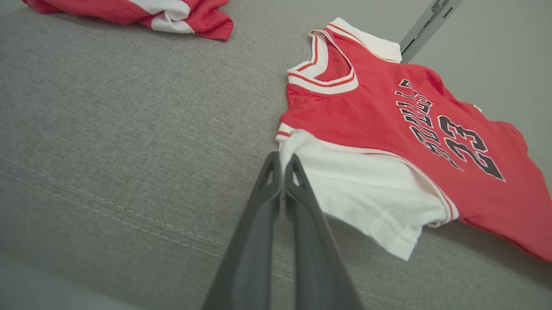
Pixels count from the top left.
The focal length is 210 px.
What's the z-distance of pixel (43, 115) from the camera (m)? 0.133 m.
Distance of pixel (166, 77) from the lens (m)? 0.175 m.
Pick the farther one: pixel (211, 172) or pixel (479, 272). Pixel (479, 272).
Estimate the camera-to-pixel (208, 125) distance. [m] 0.165 m.
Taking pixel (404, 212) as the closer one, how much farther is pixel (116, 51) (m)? 0.044 m.
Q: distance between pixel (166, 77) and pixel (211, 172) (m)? 0.092 m.
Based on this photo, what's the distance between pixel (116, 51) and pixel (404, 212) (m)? 0.252 m.
